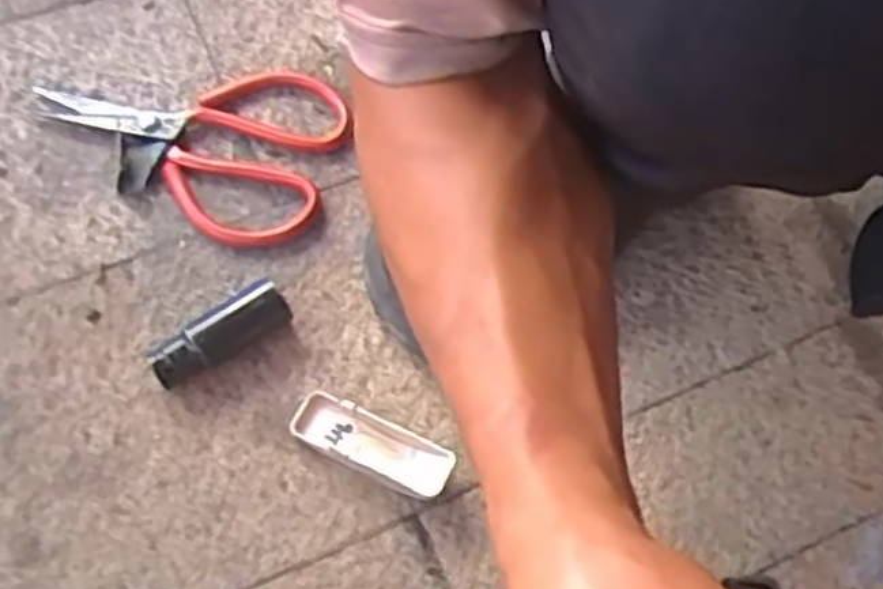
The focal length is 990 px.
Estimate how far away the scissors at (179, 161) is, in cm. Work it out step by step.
Edges: (45, 117), (342, 97)
Physical size across the line of sight ≈ 18.3 cm
Size in pixels = √((342 − 45)² + (117 − 97)²) = 298 px
Distance from the camera = focal length × physical size ÷ size in pixels = 990 × 18.3 ÷ 298 = 60.8 cm
